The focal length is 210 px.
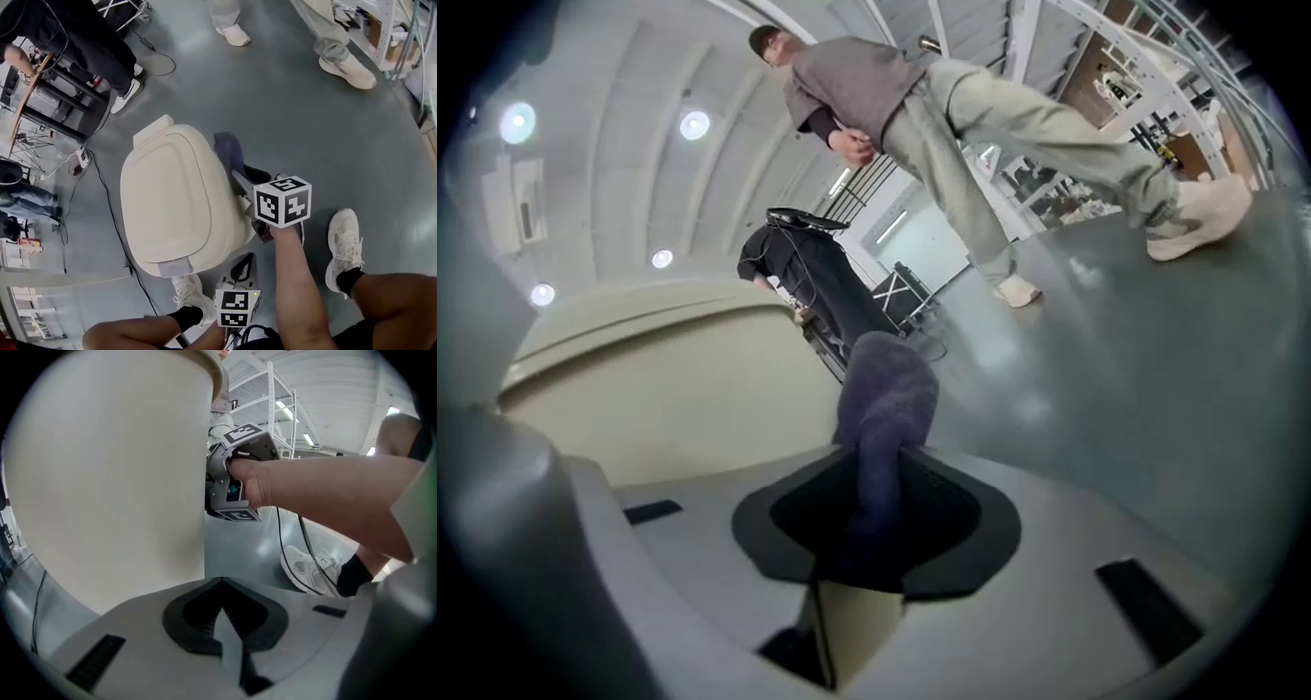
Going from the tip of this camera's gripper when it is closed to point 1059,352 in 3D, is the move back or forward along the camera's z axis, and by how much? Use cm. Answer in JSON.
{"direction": "forward", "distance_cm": 27.2}

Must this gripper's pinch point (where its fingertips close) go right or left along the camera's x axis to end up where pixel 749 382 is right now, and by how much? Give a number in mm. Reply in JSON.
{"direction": "left", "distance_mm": 63}

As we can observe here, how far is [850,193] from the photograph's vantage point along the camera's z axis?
14.661ft

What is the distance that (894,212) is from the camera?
4.746 meters

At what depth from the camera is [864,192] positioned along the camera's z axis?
172.21 inches

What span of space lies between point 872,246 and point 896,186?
185.4 cm

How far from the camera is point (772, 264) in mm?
1147

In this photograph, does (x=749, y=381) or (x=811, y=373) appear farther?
(x=811, y=373)

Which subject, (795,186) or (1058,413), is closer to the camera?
(1058,413)

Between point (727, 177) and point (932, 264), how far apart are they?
580.6cm

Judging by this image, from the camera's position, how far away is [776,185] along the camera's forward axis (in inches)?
193.08

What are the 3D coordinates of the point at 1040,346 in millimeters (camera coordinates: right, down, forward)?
(429, 9, 453)

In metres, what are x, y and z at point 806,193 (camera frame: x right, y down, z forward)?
(-2.372, -5.158, 5.973)

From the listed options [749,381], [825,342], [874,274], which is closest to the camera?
[749,381]

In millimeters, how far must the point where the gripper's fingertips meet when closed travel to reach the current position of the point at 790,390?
54

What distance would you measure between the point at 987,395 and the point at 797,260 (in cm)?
114.5

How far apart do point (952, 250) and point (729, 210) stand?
6.258 metres

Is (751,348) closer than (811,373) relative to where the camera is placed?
Yes

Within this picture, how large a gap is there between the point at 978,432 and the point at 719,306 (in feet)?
1.559

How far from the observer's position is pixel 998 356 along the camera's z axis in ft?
1.923

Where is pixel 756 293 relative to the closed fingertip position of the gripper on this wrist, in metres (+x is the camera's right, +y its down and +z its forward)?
(-0.077, -0.089, 0.026)

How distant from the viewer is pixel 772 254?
1118 mm

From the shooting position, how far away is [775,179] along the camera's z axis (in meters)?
4.708

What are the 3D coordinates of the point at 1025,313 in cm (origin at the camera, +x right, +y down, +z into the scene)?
(55.4, -10.8, 65.3)

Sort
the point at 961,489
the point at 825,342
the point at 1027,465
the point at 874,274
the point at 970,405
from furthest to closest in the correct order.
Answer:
the point at 874,274
the point at 825,342
the point at 970,405
the point at 1027,465
the point at 961,489

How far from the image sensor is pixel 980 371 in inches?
23.48

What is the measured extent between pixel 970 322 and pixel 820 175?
7467 mm
